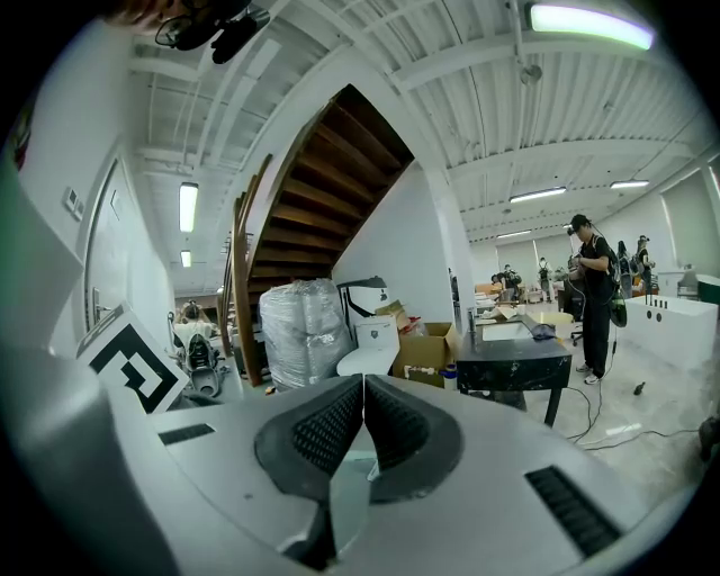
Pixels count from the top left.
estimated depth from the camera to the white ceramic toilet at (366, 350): 1.48 m.
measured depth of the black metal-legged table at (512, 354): 0.62 m.
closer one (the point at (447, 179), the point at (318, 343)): The point at (318, 343).
